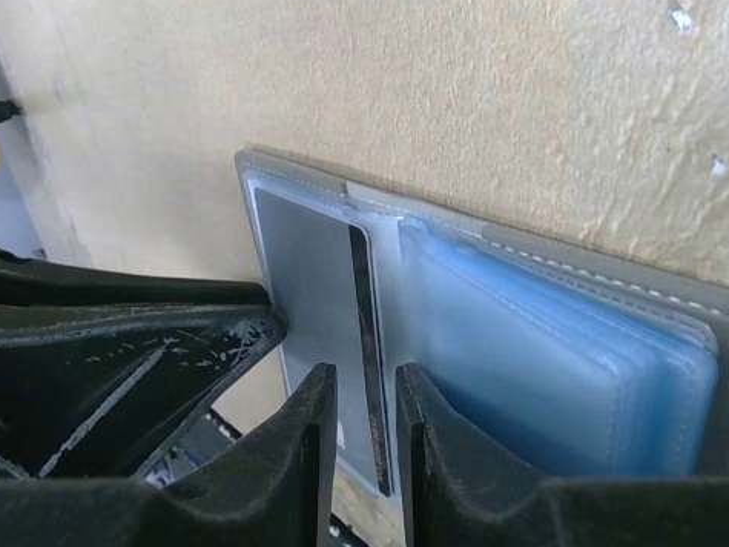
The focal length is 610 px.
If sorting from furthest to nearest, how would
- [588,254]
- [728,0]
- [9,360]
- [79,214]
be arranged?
[79,214], [9,360], [588,254], [728,0]

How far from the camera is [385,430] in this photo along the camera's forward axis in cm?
17.1

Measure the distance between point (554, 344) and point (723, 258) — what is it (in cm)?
2.8

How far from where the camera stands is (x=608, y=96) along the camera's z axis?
0.090 meters

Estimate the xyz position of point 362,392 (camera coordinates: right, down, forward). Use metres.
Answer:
(0.000, 0.034, 0.172)

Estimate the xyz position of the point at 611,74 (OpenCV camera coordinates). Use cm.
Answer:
(3.6, -2.9, 8.9)

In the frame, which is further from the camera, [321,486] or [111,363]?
[111,363]

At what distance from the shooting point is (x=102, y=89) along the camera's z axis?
28.6 centimetres

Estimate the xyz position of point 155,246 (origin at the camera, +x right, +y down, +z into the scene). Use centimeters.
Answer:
(-10.7, -1.3, 31.0)

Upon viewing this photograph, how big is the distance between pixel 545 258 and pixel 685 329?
0.027 metres

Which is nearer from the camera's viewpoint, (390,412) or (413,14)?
(413,14)

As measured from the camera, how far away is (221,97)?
0.625ft

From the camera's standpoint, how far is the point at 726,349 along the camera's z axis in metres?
0.086

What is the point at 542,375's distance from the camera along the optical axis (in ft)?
0.341

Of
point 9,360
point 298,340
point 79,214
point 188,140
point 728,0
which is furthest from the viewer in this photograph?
point 79,214

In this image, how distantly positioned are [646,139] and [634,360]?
32mm

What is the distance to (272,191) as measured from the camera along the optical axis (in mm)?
175

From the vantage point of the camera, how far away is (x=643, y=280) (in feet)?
0.310

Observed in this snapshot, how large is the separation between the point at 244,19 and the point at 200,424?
0.890 feet

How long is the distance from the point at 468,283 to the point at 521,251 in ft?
0.038

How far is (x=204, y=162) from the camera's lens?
21.9cm

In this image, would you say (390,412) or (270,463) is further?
(390,412)

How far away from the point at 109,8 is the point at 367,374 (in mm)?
180
